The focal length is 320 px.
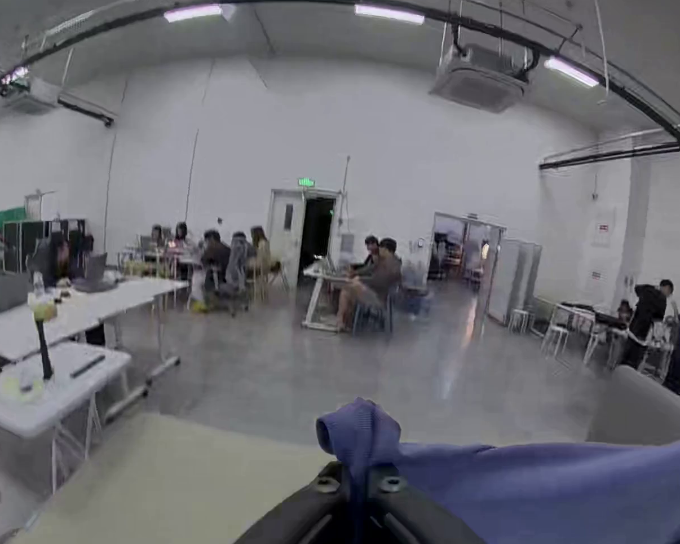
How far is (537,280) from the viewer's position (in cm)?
687.8

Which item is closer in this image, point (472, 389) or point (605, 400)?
point (605, 400)

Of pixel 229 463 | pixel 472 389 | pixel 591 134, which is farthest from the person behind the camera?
pixel 591 134

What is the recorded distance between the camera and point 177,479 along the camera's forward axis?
2.665ft

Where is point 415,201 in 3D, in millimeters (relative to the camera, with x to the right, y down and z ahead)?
(1596, -1554, 6740)

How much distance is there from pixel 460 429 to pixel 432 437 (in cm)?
31.8

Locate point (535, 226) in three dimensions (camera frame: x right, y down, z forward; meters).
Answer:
(4.607, -1.231, 6.739)

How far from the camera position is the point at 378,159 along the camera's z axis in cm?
664.4

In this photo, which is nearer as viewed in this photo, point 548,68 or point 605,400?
point 605,400

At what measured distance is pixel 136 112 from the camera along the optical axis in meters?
6.420

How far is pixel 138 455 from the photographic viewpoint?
0.876 meters

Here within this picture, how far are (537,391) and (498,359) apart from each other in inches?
38.12

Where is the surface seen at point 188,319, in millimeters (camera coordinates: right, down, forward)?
(-2044, 584, 3982)

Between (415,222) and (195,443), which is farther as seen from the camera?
(415,222)

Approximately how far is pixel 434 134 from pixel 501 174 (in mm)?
1785

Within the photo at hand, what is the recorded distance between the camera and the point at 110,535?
1.680 feet

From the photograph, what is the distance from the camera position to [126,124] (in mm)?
6449

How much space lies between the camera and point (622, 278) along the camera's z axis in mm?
5443

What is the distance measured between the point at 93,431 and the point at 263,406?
4.807ft

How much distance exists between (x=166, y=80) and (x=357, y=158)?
16.849ft

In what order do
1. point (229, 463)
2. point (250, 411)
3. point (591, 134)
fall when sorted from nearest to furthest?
point (229, 463)
point (250, 411)
point (591, 134)

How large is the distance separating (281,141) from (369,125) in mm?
1892

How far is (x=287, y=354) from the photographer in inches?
130.74
